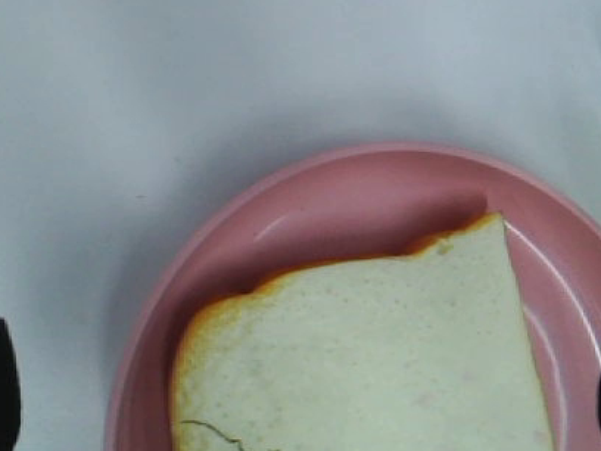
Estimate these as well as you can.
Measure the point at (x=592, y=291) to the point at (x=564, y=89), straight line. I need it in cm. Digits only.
8.5

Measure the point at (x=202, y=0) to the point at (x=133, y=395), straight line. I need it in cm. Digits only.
14.3

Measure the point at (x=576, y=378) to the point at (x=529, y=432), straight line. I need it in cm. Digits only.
3.7

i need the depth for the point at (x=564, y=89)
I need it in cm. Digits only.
30.4

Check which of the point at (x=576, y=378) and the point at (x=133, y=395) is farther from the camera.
point at (x=576, y=378)

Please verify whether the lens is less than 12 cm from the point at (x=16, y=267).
Nope

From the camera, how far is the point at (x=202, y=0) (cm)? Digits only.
26.9

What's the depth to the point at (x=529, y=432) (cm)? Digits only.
26.9

